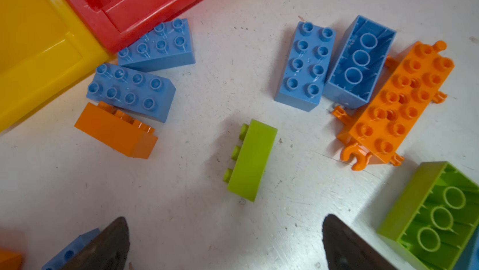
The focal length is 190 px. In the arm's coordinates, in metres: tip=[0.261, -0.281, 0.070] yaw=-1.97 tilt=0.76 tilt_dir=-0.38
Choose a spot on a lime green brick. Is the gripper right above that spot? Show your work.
Lime green brick: at (430, 224)
Spot straight below the gripper: (224, 210)
Offset right in the image ≈ 0.135 m
Offset up in the image ≈ -0.006 m
Image right, in the arm's axes = (cos(yaw), sin(yaw)) = (cos(-1.97), sin(-1.97)) = (-0.389, -0.921)
Image up, in the arm's axes = (-sin(yaw), cos(yaw)) = (0.921, -0.389)
Move = offset right * image right + offset up * image up = 0.135 * (-0.389, -0.921) + (-0.006) * (0.921, -0.389) = (-0.058, -0.122) m
New position = tip + move = (0.261, -0.281) + (-0.058, -0.122) = (0.203, -0.403) m
Distance to move = sqrt((-0.058)^2 + (-0.122)^2) = 0.135 m
Lined up (within 0.02 m)? 0.135 >= 0.02, so no
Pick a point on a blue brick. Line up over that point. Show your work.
Blue brick: at (364, 46)
Spot straight below the gripper: (224, 210)
Offset right in the image ≈ 0.113 m
Offset up in the image ≈ 0.116 m
Image right, in the arm's axes = (cos(yaw), sin(yaw)) = (cos(-1.97), sin(-1.97)) = (-0.389, -0.921)
Image up, in the arm's axes = (-sin(yaw), cos(yaw)) = (0.921, -0.389)
Move = offset right * image right + offset up * image up = 0.113 * (-0.389, -0.921) + 0.116 * (0.921, -0.389) = (0.063, -0.149) m
New position = tip + move = (0.261, -0.281) + (0.063, -0.149) = (0.324, -0.430) m
Distance to move = sqrt(0.063^2 + (-0.149)^2) = 0.162 m
Lined up already (within 0.02 m)? 0.162 >= 0.02, so no
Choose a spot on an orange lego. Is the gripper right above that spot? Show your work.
Orange lego: at (104, 122)
Spot straight below the gripper: (224, 210)
Offset right in the image ≈ -0.086 m
Offset up in the image ≈ 0.059 m
Image right, in the arm's axes = (cos(yaw), sin(yaw)) = (cos(-1.97), sin(-1.97)) = (-0.389, -0.921)
Image up, in the arm's axes = (-sin(yaw), cos(yaw)) = (0.921, -0.389)
Move = offset right * image right + offset up * image up = -0.086 * (-0.389, -0.921) + 0.059 * (0.921, -0.389) = (0.088, 0.056) m
New position = tip + move = (0.261, -0.281) + (0.088, 0.056) = (0.349, -0.225) m
Distance to move = sqrt(0.088^2 + 0.056^2) = 0.104 m
Lined up (within 0.02 m)? 0.104 >= 0.02, so no
